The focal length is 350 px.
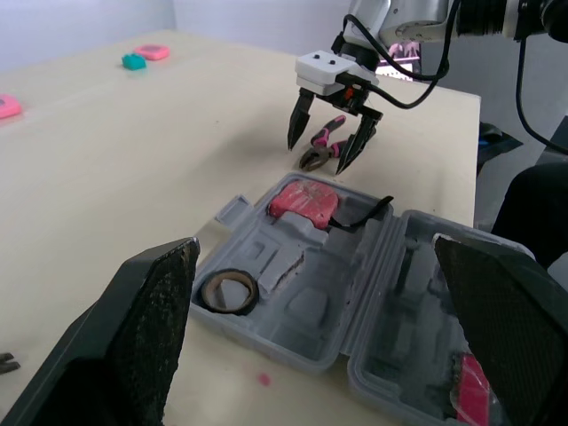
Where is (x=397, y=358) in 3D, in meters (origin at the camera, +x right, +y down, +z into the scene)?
(0.077, 0.100, 0.237)

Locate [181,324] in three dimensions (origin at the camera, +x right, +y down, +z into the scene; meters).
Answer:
(-0.026, 0.027, 0.085)

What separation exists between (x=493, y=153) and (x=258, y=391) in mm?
881

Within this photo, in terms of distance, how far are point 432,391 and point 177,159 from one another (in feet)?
1.160

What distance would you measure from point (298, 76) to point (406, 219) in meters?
0.183

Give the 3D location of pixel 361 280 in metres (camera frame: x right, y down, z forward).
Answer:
(0.061, 0.054, 0.278)

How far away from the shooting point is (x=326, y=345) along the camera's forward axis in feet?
0.778

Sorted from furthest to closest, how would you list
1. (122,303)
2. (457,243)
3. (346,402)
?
(346,402), (457,243), (122,303)

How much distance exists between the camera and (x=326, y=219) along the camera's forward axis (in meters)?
0.338

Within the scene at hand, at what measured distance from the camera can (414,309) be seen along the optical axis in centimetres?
26.9

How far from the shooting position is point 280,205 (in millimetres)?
349

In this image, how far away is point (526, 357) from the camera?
6.4 centimetres

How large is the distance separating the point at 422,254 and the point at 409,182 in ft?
0.412

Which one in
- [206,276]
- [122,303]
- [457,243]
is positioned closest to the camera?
[122,303]

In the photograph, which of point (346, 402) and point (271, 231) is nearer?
point (346, 402)

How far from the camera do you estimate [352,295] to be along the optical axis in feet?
0.876

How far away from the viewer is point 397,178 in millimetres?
417

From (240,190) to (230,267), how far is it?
0.115 m

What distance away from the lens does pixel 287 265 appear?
0.967ft

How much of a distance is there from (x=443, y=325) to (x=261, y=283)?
0.457ft

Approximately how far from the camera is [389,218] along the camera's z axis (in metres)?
0.337

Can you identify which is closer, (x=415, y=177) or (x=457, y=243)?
(x=457, y=243)

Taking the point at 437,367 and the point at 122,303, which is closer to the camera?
the point at 122,303
